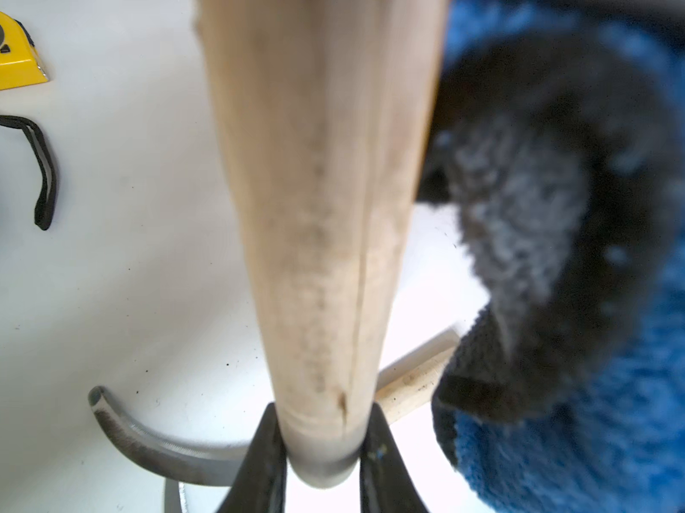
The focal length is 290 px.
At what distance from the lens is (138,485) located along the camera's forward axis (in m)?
0.166

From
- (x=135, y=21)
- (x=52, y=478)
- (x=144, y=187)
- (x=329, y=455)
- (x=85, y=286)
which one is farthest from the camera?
(x=135, y=21)

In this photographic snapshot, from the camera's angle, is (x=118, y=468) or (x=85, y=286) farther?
(x=85, y=286)

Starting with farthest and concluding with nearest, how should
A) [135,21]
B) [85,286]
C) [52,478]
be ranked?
1. [135,21]
2. [85,286]
3. [52,478]

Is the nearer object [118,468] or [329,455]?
[329,455]

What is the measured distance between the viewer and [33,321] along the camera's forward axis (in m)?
0.173

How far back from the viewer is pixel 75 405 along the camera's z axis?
6.59 inches

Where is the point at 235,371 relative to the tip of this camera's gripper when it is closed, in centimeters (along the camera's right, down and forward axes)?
(-7.0, 2.6, 10.4)

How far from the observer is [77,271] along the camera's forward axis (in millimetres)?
188

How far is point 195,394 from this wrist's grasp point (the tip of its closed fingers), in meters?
0.137

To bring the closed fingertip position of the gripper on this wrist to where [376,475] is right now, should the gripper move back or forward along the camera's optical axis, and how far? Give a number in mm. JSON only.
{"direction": "back", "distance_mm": 35}

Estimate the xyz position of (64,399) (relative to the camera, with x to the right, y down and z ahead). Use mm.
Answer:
(-173, 84, 167)

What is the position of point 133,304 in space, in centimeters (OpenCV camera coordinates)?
(-14.7, 3.2, 19.2)

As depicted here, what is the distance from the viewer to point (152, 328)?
0.191 metres

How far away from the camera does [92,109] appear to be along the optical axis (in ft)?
0.738

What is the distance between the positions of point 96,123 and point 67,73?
54 millimetres

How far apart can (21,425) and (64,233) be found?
11.6 centimetres

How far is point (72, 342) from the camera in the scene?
0.176 metres

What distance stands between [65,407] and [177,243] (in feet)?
0.381

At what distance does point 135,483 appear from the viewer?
0.544ft

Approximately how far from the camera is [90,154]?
21.4 centimetres

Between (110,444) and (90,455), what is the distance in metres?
0.010

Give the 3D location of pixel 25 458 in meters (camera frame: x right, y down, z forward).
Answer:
(-0.184, 0.110, 0.154)

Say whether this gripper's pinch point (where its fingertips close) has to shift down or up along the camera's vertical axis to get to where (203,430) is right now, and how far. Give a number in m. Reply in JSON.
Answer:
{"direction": "down", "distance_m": 0.057}

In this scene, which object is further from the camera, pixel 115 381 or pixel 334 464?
pixel 115 381

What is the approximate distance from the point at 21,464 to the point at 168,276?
0.125 m

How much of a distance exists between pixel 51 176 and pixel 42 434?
0.163 metres
